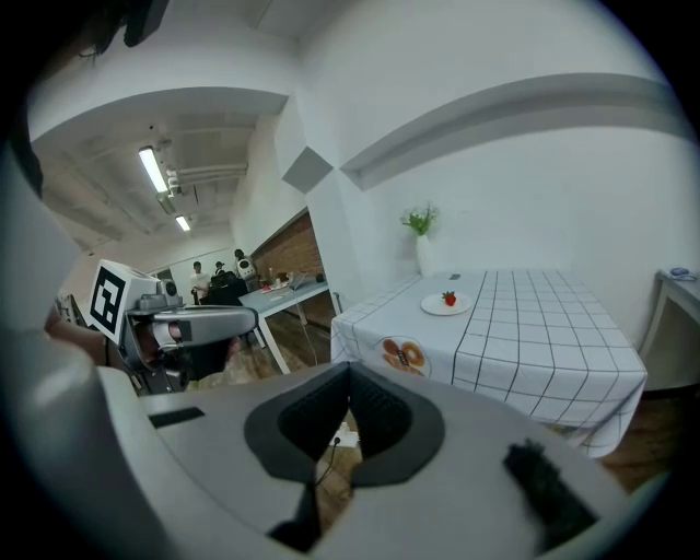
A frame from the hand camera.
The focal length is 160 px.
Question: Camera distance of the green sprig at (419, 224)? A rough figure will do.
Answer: The green sprig at (419, 224) is at a depth of 71 cm.

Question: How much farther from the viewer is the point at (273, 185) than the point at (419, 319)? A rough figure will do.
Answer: The distance from the camera to the point at (273, 185) exceeds that to the point at (419, 319) by 125 cm.

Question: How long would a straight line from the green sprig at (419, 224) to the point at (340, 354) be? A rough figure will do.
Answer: Going straight from the green sprig at (419, 224) to the point at (340, 354) covers 65 cm.

